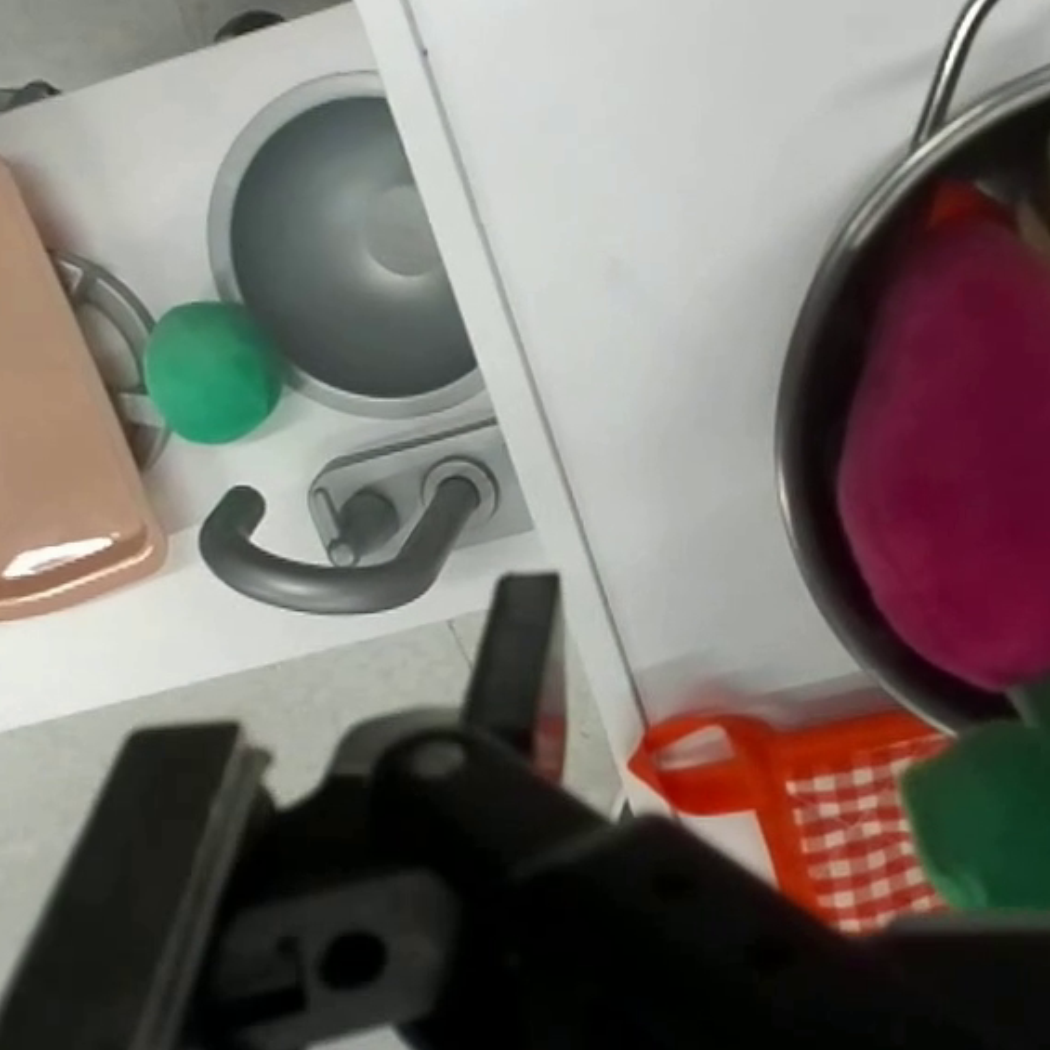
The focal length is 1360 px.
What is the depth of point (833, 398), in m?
0.231
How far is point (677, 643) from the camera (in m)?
0.287
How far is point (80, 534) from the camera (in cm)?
67.6
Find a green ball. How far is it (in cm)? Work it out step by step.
Location: (214, 370)
Edges: (173, 308), (248, 434)
Size in the image = sqrt((248 - 173)^2 + (434 - 308)^2) = 147 px
Physical size ≈ 6.7 cm
Distance from the camera = focal length * physical size / size in the image = 1360 * 6.7 / 147 = 62.0 cm
